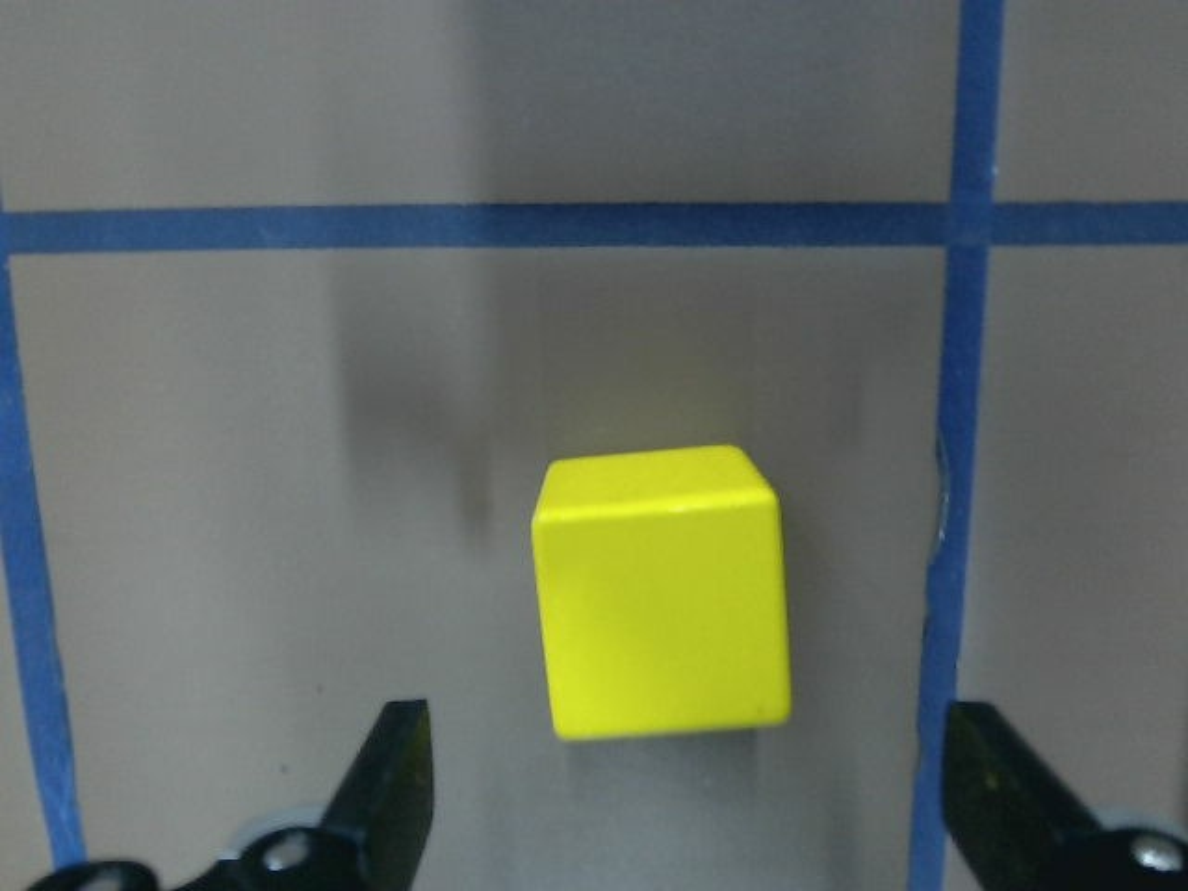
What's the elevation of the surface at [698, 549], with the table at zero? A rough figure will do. 2 inches
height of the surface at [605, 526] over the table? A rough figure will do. 2 inches
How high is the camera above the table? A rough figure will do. 8 inches
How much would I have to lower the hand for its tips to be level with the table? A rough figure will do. 3 inches
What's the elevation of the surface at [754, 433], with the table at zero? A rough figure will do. 0 inches
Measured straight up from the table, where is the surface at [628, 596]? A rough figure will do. 2 inches
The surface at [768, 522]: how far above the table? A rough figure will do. 2 inches
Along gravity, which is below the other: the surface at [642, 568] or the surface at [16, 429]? the surface at [16, 429]
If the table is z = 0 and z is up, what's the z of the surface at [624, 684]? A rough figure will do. 2 inches
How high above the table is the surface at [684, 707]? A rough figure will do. 2 inches
